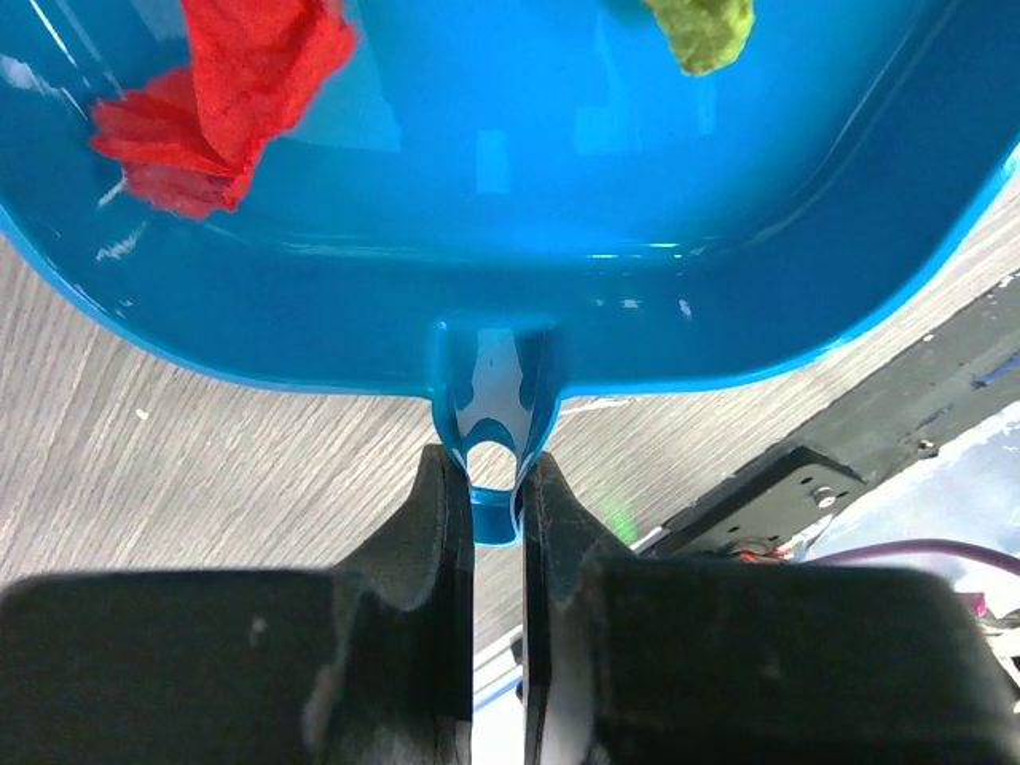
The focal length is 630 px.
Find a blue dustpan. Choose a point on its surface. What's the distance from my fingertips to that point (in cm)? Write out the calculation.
Where the fingertips would meet: at (497, 462), depth ≈ 14.9 cm
Blue dustpan: at (512, 219), depth ≈ 10.5 cm
Forward = object depth - fingertip depth = 10.5 - 14.9 = -4.4 cm
Right of the fingertips ≈ 0.3 cm
Down from the fingertips ≈ -4.6 cm
Distance = √(forward² + right² + down²) = √((-4.4)² + 0.3² + (-4.6)²) = 6.4 cm
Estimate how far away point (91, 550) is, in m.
0.18
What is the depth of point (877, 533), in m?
0.38
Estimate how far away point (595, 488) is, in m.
0.24
